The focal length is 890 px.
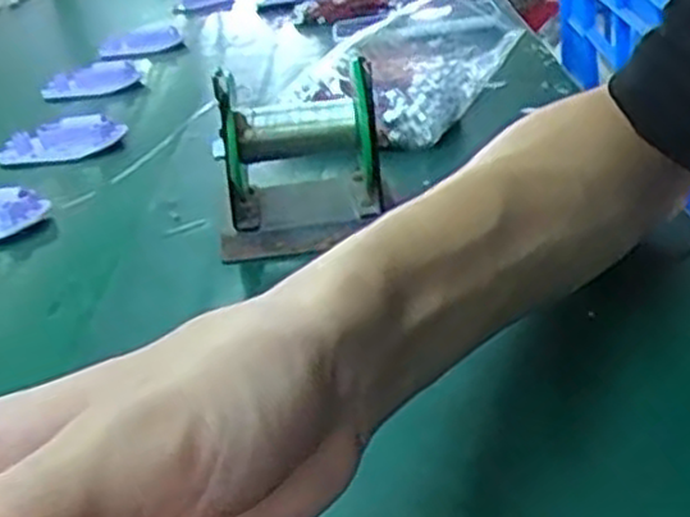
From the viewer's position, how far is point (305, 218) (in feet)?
1.56

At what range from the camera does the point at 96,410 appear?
166 mm

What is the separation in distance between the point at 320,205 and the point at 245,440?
320 millimetres

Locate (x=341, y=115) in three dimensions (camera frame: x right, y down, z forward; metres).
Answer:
(-0.002, -0.075, 0.469)

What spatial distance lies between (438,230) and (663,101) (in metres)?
0.14

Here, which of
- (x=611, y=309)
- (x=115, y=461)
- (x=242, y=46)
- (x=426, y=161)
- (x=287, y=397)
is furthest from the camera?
(x=242, y=46)

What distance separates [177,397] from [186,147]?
45.8 cm

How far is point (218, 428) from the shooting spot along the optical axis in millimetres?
168

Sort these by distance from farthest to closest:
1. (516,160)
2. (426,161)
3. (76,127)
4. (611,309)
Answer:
(76,127) → (426,161) → (611,309) → (516,160)

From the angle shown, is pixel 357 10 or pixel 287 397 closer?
pixel 287 397

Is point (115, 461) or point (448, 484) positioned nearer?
point (115, 461)

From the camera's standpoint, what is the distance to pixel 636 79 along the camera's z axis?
36.3cm

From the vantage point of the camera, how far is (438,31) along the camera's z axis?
82.3 cm

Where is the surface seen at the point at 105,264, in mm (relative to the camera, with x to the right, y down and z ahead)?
(-129, 3, 486)

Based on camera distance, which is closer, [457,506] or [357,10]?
[457,506]

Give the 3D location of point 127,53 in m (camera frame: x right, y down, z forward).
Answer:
(-0.213, -0.201, 0.880)

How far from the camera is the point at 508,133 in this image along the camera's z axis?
14.09 inches

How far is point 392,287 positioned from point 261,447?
7.5 cm

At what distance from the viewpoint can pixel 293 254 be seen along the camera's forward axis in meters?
0.46

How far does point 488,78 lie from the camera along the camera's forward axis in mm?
666

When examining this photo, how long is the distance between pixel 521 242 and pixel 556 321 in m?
0.08

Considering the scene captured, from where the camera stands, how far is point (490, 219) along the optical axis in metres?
0.29

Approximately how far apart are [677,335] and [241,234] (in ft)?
0.71
